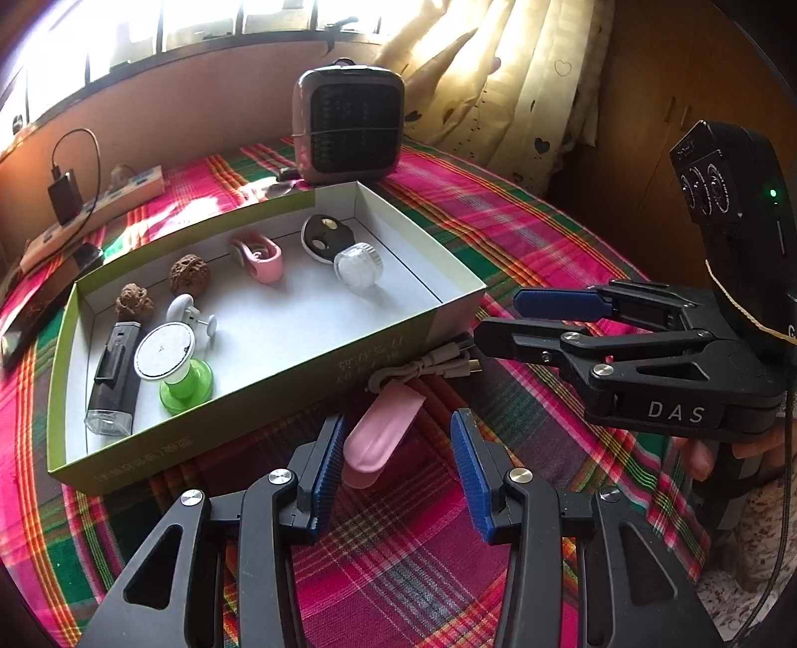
Prompt: If the camera's axes are x right, y down, z forward, what are the coordinates of the pink clip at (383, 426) relative to the camera, in meters?
Response: -0.006, 0.035, 0.118

